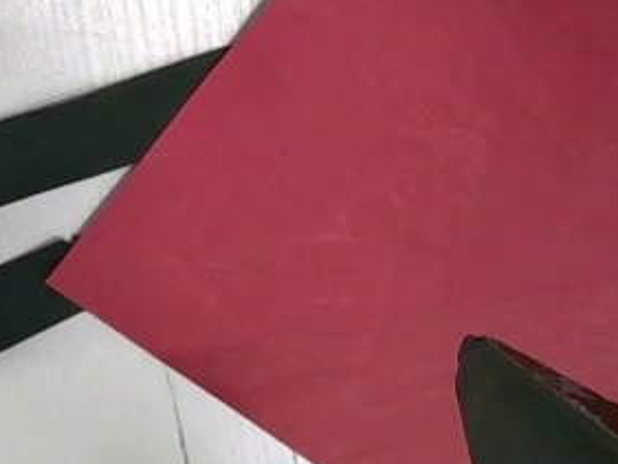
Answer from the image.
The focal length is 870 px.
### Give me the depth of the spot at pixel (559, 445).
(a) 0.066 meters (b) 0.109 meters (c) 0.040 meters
b

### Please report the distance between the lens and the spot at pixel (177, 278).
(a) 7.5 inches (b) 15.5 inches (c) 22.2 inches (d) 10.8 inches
d

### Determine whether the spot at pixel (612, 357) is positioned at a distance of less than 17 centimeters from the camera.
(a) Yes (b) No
b

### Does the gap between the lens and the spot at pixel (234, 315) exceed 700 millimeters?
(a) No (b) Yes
a

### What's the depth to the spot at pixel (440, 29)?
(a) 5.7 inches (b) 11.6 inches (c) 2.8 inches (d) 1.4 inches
b

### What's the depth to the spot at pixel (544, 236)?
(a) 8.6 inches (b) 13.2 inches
b

